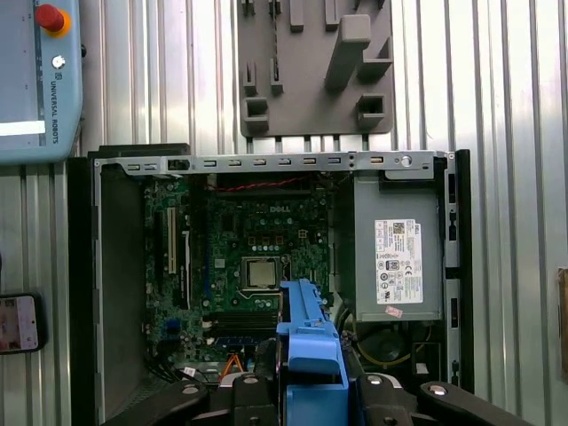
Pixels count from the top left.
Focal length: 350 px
Given the point at 468,153 and the point at 19,43, return the one farther from the camera.
The point at 19,43
does the point at 109,290 exceed 6 inches in distance from the camera
True or false?
True
Please tell me the depth of the point at 78,228 as seen from the camera. (Unit: inches)
~12.2 inches
delta depth the point at 114,13 vs the point at 372,200? (Unit: inches)
~6.4 inches
Check whether the distance from the camera to the point at 98,116 is below 30 inches. True or false?
True
Can you measure the point at 98,116 to the point at 19,43? (Unit: inches)
~5.0 inches
